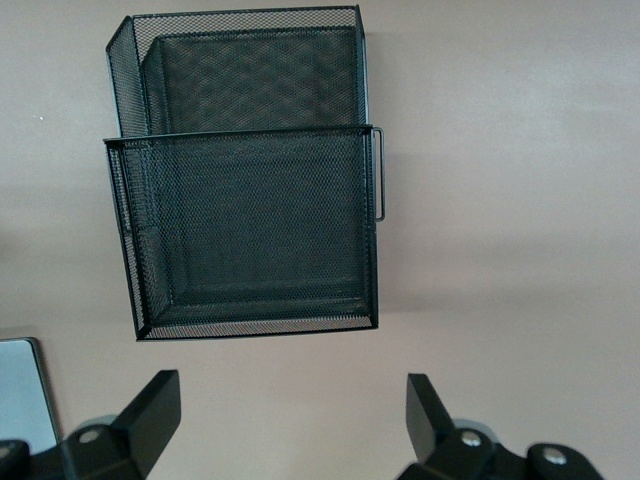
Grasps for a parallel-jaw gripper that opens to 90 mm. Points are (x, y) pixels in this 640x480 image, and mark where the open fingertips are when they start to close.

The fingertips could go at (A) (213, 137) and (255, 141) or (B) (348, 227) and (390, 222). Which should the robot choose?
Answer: B

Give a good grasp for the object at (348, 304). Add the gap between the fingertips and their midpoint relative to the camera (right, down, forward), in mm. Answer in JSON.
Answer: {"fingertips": [[245, 106], [256, 172]], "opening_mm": 63, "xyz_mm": [-70, -99, 378]}

